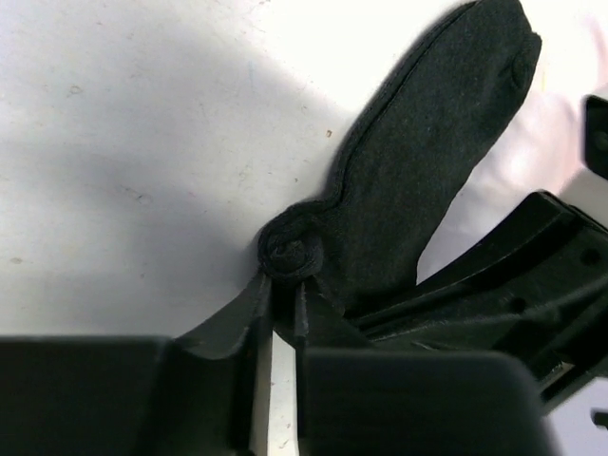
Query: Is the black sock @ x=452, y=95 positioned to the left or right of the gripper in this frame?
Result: right
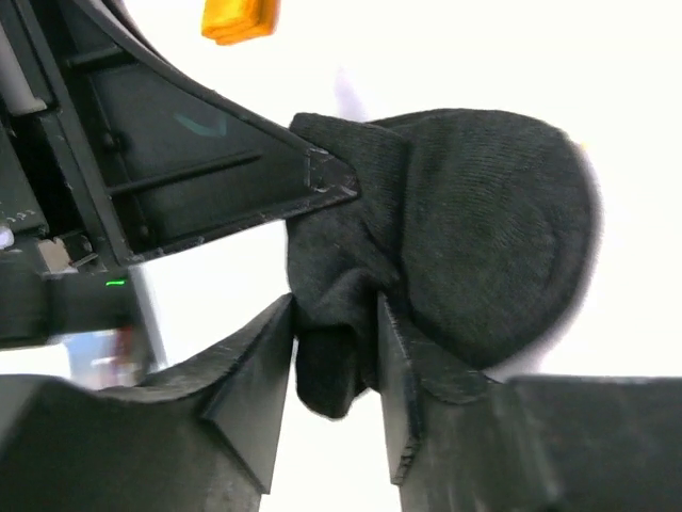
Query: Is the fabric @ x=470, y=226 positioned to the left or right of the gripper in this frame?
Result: right
